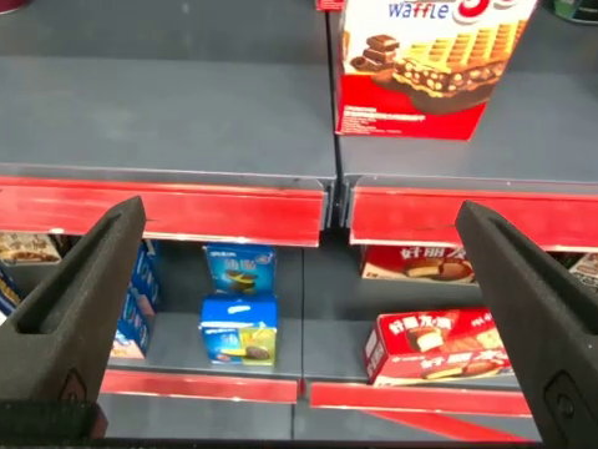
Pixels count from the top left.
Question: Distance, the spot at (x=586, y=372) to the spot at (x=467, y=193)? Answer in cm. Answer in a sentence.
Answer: The straight-line distance between the spot at (x=586, y=372) and the spot at (x=467, y=193) is 19.6 cm.

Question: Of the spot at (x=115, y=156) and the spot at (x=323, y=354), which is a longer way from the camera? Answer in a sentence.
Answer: Checking the spot at (x=115, y=156) against the spot at (x=323, y=354), the farther from the camera turns out to be the spot at (x=323, y=354).

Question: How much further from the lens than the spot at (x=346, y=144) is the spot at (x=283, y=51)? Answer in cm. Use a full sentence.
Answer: The distance from the camera to the spot at (x=283, y=51) minus the distance to the spot at (x=346, y=144) comes out to 7.9 cm.

